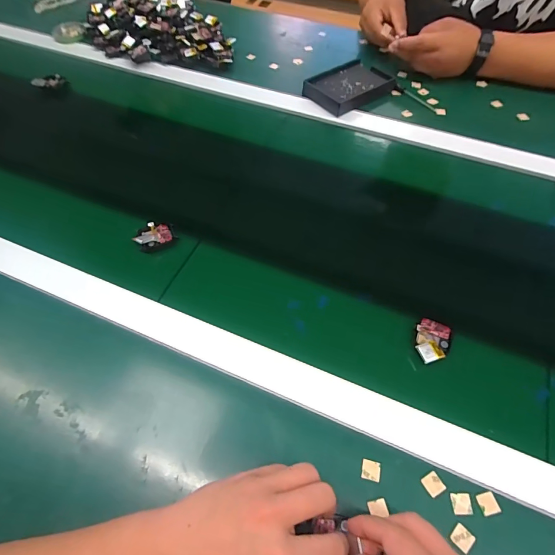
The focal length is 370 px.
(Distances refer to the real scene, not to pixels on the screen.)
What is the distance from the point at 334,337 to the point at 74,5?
3.038 ft

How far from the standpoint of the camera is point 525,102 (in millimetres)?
659

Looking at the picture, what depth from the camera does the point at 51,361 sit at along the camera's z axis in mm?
372

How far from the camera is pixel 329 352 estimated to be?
41.5cm

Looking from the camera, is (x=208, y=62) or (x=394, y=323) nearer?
(x=394, y=323)

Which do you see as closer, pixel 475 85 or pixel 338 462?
pixel 338 462

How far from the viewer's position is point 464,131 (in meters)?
0.610

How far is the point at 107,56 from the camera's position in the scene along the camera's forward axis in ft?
2.283

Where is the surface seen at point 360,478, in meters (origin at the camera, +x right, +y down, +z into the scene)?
(0.073, 0.177, 0.320)

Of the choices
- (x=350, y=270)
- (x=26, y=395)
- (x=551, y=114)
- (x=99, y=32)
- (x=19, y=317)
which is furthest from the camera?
(x=350, y=270)

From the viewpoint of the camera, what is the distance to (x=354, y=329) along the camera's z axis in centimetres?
41.5

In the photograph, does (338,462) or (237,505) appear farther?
(338,462)

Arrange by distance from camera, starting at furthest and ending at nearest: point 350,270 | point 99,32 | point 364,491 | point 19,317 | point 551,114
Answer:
point 350,270 > point 99,32 > point 551,114 > point 19,317 > point 364,491

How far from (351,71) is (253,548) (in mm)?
705

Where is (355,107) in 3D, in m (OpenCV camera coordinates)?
(0.131, -0.284, 0.632)

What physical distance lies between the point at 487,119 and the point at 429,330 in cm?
42.7

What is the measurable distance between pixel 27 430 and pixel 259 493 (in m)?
0.236

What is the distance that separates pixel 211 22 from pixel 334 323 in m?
0.675

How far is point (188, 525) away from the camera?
9.65 inches

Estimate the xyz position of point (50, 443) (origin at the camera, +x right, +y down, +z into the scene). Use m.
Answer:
(-0.209, 0.153, 0.326)

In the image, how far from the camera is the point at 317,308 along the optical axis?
1.378 feet

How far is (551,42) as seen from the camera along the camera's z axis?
62.7cm

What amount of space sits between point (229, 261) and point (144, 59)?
0.495 m
